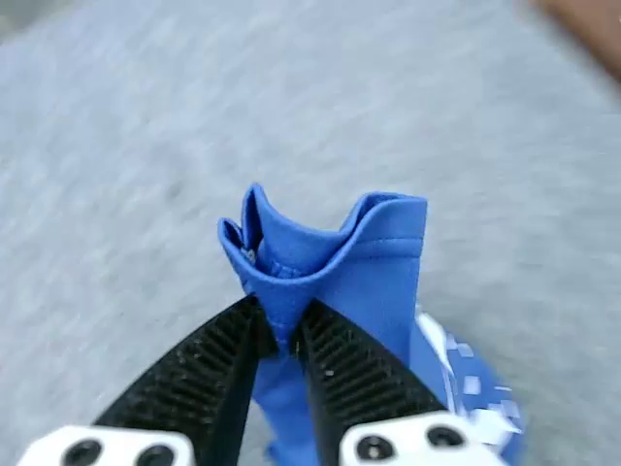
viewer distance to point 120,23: 35 cm
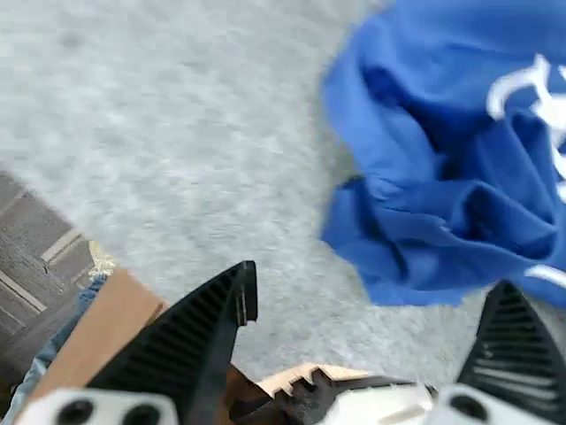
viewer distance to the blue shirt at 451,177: 22 cm
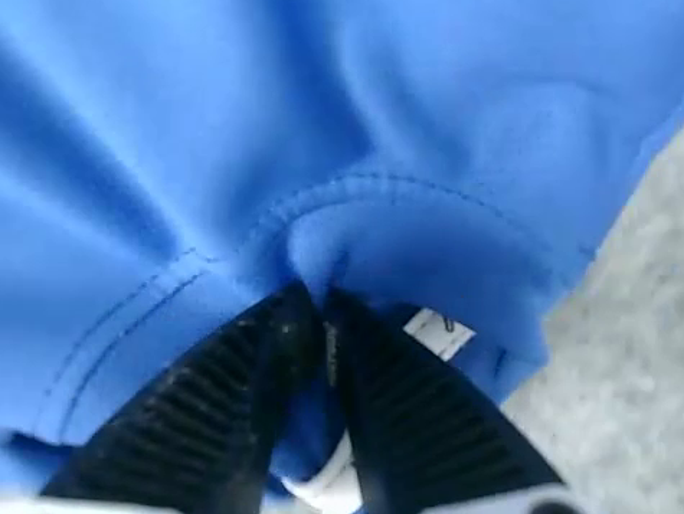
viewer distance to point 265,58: 10 cm
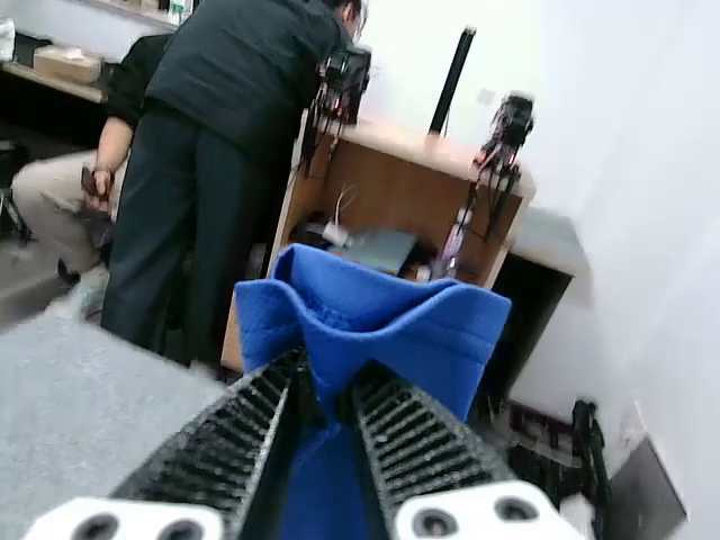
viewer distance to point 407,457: 9 cm
